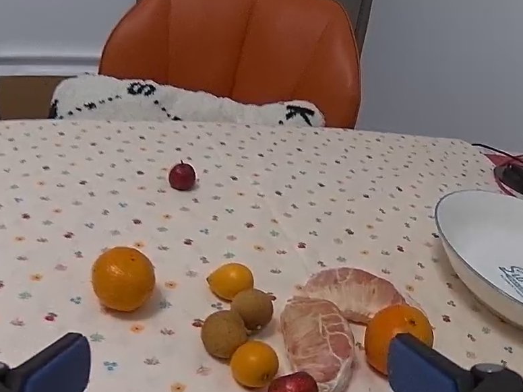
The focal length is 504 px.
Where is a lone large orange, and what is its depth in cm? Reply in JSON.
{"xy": [122, 278], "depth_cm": 27.8}
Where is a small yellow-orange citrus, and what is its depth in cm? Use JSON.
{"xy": [230, 280], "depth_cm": 31.1}
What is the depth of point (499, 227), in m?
0.432
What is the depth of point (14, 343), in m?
0.253
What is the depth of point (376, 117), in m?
1.790
